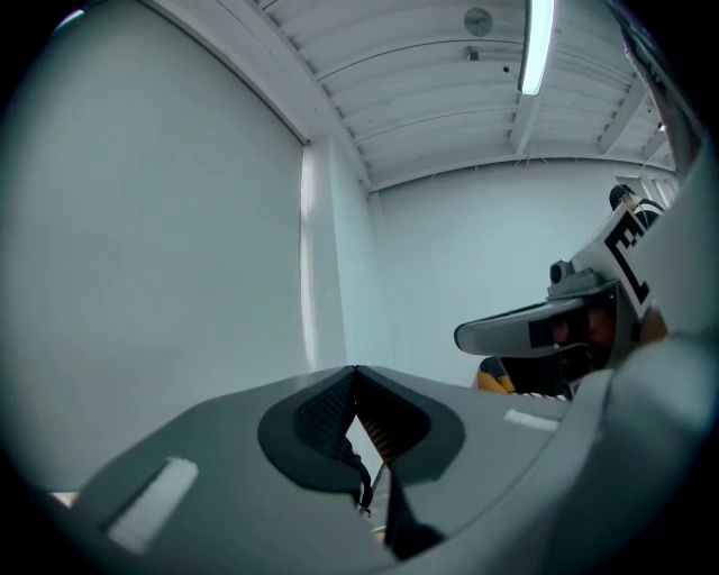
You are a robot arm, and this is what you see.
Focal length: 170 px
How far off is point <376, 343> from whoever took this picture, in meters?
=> 1.160 meters
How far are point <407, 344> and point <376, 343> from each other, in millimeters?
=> 595 millimeters
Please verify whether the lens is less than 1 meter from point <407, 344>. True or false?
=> false
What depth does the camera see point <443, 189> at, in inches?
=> 67.8 inches
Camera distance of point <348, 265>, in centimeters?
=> 96.2 centimeters
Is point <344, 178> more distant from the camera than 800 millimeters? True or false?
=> true
